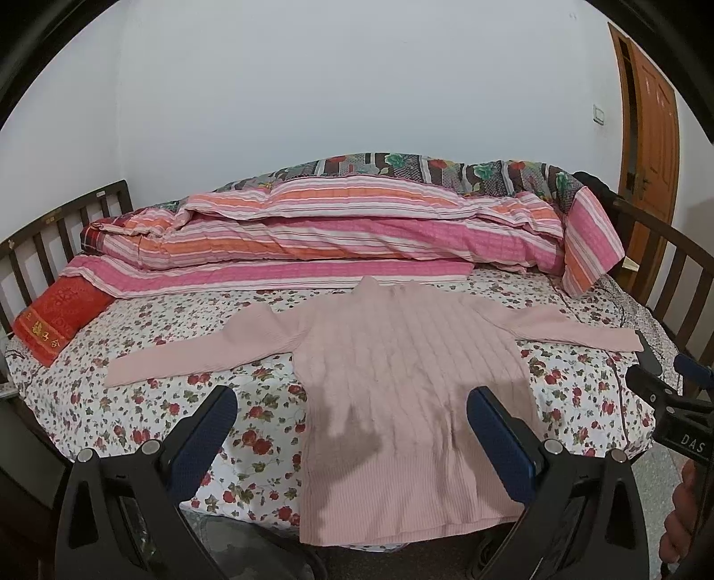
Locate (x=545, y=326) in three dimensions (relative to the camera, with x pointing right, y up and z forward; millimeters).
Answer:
(387, -31, 451)

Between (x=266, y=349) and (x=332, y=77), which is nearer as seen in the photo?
(x=266, y=349)

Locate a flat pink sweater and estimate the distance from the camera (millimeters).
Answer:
(411,379), 373 millimeters

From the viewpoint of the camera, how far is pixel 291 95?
66.4 centimetres

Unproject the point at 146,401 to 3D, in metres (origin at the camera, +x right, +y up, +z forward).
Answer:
(-0.328, -0.145, 0.327)

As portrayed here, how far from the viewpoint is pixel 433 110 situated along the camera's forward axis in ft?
2.162

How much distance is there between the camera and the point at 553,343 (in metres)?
0.417

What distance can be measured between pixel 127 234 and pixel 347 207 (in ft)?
2.250

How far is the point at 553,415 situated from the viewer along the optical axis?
0.998 ft

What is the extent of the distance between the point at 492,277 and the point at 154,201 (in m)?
1.315

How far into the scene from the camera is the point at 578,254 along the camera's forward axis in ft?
1.766

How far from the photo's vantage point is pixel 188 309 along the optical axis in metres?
0.541

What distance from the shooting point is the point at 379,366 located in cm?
40.0

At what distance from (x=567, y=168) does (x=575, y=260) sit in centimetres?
46.5

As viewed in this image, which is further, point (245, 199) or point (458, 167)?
point (458, 167)

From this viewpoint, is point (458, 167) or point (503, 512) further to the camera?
point (458, 167)

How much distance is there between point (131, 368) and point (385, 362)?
1.493 ft

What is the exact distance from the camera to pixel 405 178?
2.269 feet
